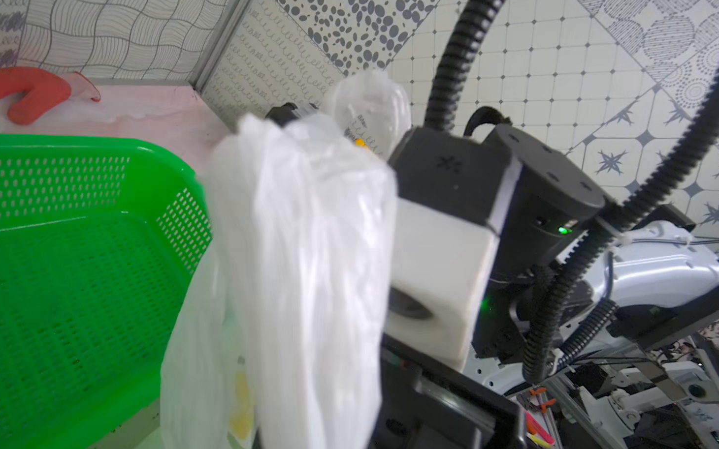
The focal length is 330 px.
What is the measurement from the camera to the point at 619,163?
65.1cm

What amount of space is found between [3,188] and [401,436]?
16.10 inches

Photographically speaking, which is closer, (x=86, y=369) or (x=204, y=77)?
(x=86, y=369)

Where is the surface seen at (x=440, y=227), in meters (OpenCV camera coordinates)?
(0.016, 0.000, 0.072)

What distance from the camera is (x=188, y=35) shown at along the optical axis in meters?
0.661

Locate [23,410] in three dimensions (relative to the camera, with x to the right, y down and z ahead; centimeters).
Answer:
(-27.9, 14.6, 24.3)

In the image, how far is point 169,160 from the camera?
40.9 centimetres

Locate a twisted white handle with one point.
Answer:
(311, 265)

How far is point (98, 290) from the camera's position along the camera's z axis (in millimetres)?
337

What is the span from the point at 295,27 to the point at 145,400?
709 millimetres

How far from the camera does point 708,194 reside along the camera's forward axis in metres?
0.641

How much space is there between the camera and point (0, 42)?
0.385 meters

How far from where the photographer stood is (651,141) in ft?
2.065

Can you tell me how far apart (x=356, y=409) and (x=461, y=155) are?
57 mm

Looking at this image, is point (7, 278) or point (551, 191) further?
point (7, 278)

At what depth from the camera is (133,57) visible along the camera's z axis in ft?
1.908

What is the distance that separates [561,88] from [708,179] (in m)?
0.274

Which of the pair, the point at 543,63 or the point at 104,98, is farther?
the point at 543,63
